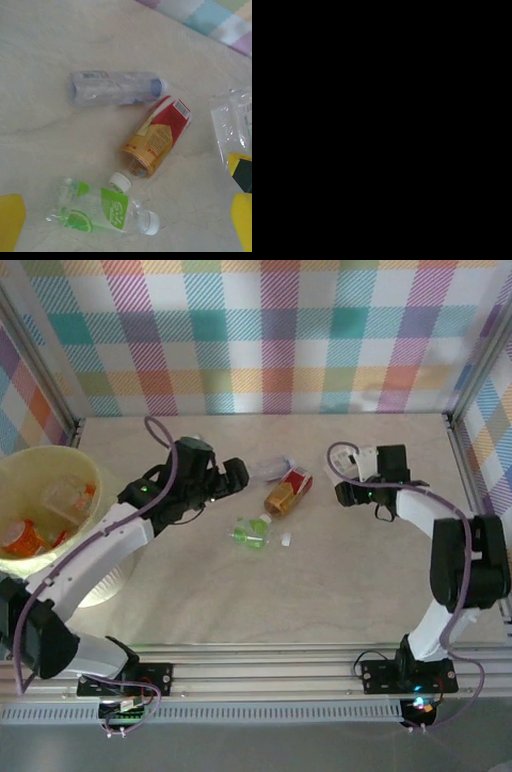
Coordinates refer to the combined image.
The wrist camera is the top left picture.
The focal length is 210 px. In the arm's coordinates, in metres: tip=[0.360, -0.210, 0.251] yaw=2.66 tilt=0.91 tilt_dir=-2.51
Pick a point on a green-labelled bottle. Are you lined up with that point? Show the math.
Green-labelled bottle: at (100, 212)
Going straight down, the gripper lands at: (45, 200)
Error right in the image ≈ 0.056 m
Error up in the image ≈ -0.015 m
Image right, in the arm's axes = (cos(yaw), sin(yaw)) = (cos(2.66), sin(2.66)) = (-0.886, 0.463)
Image up, in the arm's axes = (-sin(yaw), cos(yaw)) = (-0.463, -0.886)
Move = error right · image right + error up · image up = 0.056 · (-0.886, 0.463) + (-0.015) · (-0.463, -0.886) = (-0.043, 0.039) m
Target = tip + move = (0.360, -0.210) + (-0.043, 0.039) = (0.317, -0.171) m
Distance to move = √((-0.043)² + 0.039²) = 0.058 m
Lined up (within 0.02 m)? 0.058 ≥ 0.02, so no
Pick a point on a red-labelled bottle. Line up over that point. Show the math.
Red-labelled bottle: at (157, 136)
Going straight down, the gripper lands at: (45, 200)
Error right in the image ≈ 0.141 m
Error up in the image ≈ 0.091 m
Image right, in the arm's axes = (cos(yaw), sin(yaw)) = (cos(2.66), sin(2.66)) = (-0.886, 0.463)
Image up, in the arm's axes = (-sin(yaw), cos(yaw)) = (-0.463, -0.886)
Move = error right · image right + error up · image up = 0.141 · (-0.886, 0.463) + 0.091 · (-0.463, -0.886) = (-0.167, -0.015) m
Target = tip + move = (0.360, -0.210) + (-0.167, -0.015) = (0.193, -0.225) m
Distance to move = √((-0.167)² + (-0.015)²) = 0.168 m
Lined up before moving (within 0.02 m)? 0.168 ≥ 0.02, so no
